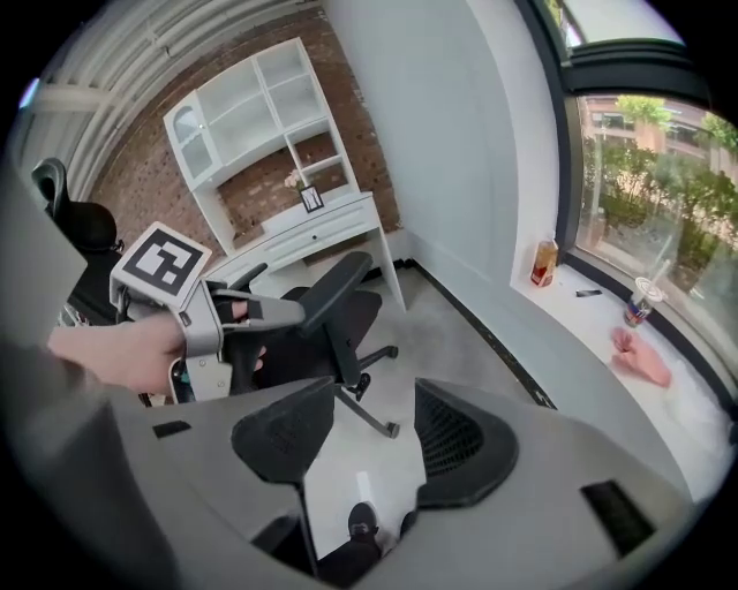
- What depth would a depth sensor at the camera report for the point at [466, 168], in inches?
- 19.4 inches
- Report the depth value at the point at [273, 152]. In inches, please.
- 38.2 inches
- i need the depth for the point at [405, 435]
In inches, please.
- 22.8 inches
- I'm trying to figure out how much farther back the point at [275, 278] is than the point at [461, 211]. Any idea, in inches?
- 7.7 inches
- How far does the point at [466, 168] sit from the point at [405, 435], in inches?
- 40.6 inches
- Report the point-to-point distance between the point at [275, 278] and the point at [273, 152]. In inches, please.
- 38.5 inches
